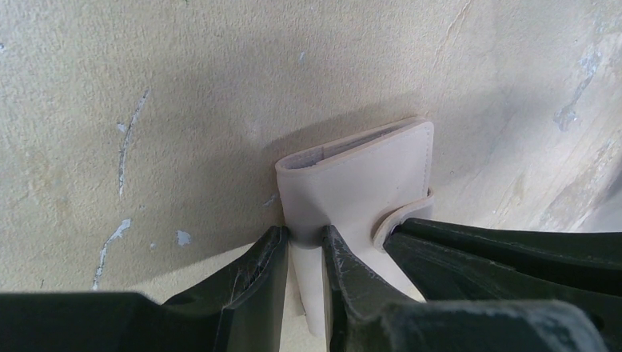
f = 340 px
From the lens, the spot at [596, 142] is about 0.296 meters away.
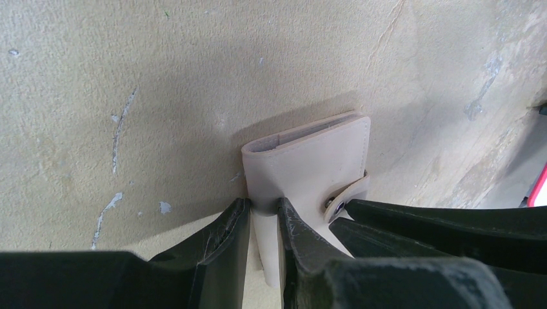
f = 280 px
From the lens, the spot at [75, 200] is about 0.108 meters away.
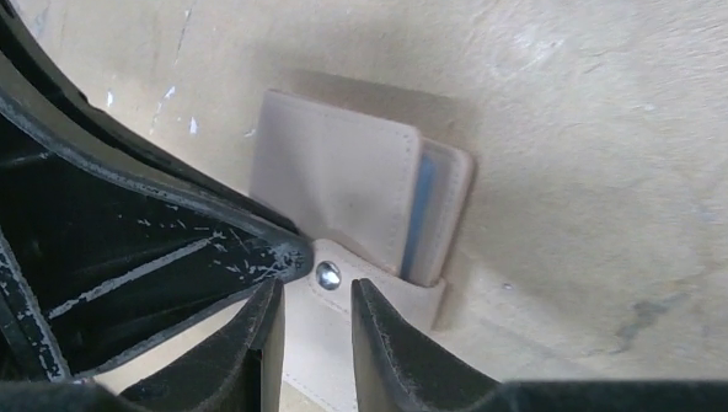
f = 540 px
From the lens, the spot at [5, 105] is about 0.105 meters away.
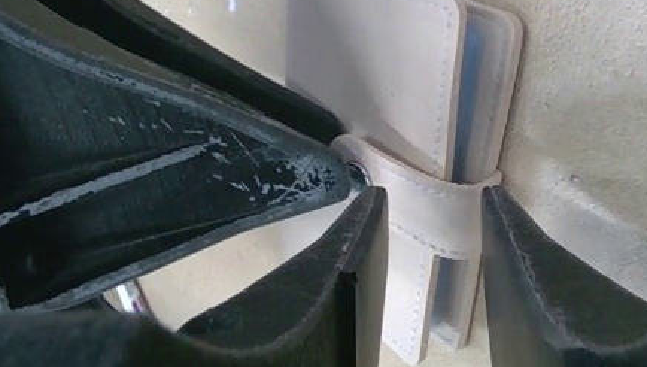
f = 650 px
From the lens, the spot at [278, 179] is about 0.163 meters away.
